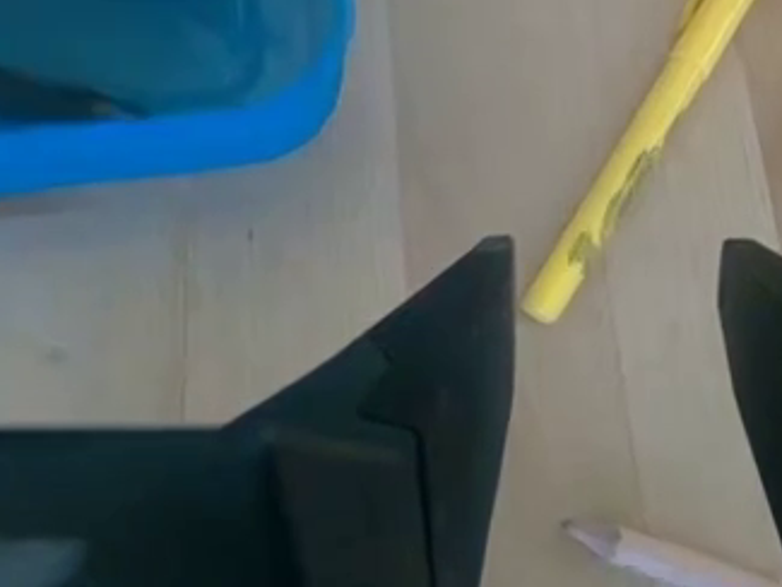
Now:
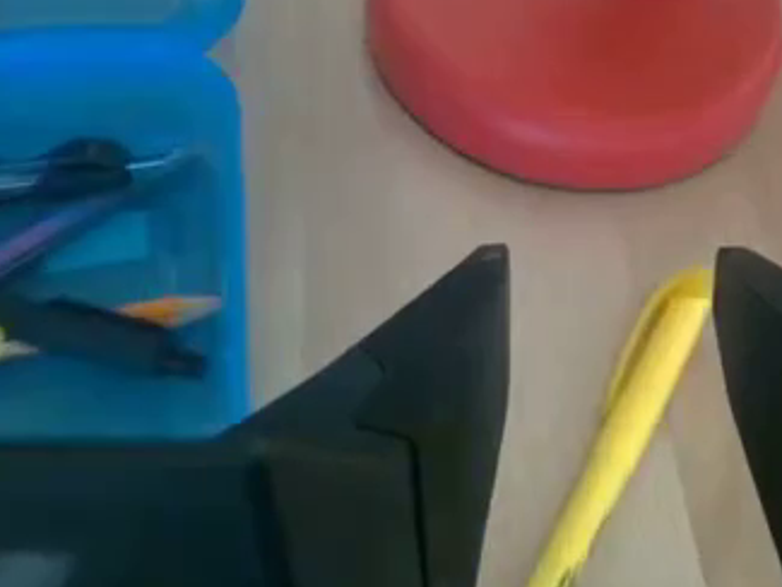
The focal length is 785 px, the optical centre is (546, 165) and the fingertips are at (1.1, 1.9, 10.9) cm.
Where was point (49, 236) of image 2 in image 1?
out of view
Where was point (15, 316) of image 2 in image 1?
out of view
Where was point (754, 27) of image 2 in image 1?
out of view
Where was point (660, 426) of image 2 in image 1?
[733, 40]
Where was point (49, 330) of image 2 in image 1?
out of view
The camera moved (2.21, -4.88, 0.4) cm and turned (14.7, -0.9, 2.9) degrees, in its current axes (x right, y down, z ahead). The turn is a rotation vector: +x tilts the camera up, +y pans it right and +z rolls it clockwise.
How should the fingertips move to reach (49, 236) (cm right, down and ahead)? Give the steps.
In image 1: out of view, so can't triangulate
Depth by eye ~ 20.0 cm
Right of the camera = (x - centre x) * depth / focal length = (49 - 546) * 20.0 / 785 = -12.7 cm
Down from the camera = (y - centre y) * depth / focal length = (236 - 165) * 20.0 / 785 = 1.8 cm
Offset = (right, down, depth) - fingertips = (-12.7, 1.8, 20.0) - (1.1, 1.9, 10.9) = (-13.8, -0.1, 9.1) cm
Would closing now pinch that exact spot? no
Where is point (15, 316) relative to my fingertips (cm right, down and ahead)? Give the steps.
In image 1: out of view, so can't triangulate
Depth by eye ~ 17.8 cm
Right of the camera ~ -12.2 cm
Down from the camera ~ 3.5 cm
Offset = (right, down, depth) - fingertips = (-12.2, 3.5, 17.8) - (1.1, 1.9, 10.9) = (-13.3, 1.6, 6.9) cm
Would closing now pinch that exact spot? no
